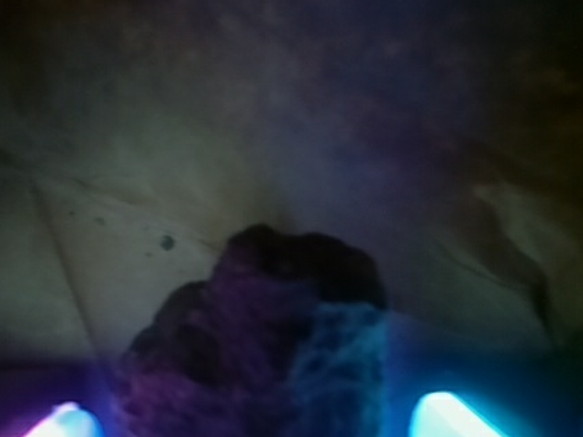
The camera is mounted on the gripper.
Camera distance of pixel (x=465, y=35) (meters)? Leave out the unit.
0.073
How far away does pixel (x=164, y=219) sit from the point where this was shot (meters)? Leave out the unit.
0.068
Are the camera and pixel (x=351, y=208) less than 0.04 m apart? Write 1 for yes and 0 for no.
0
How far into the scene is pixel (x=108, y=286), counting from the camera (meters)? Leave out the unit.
0.064
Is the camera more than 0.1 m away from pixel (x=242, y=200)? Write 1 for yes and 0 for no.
0
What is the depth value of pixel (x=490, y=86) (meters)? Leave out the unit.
0.075
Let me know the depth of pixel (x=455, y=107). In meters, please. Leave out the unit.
0.075
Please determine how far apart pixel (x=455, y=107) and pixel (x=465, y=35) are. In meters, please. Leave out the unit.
0.011
